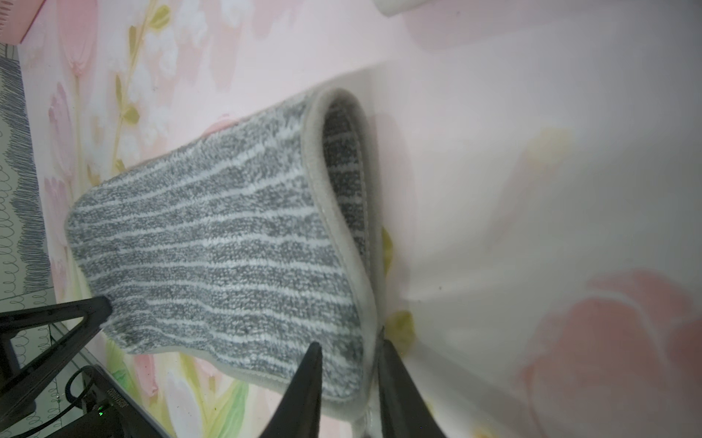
Question: How far is the spot at pixel 601,179 from where the picture was taken (inches)?
Answer: 2.8 inches

Question: depth from camera for the spot at pixel 222,63
[inches]
Answer: 5.5 inches

Question: which one is more distant the dishcloth at 227,247 or the spot at pixel 175,403
Answer: the spot at pixel 175,403

Question: Please compute the straight-line distance between the dishcloth at 227,247 and the spot at pixel 434,144. [inches]
Answer: 4.3 inches

Question: Estimate the distance from the camera to the spot at pixel 519,84. [inches]
Answer: 3.0 inches

Question: what depth is the spot at pixel 368,158 at
[inches]
Answer: 3.9 inches

Question: Determine the distance from the spot at pixel 222,63 to the spot at pixel 519,84. [inches]
Answer: 5.8 inches

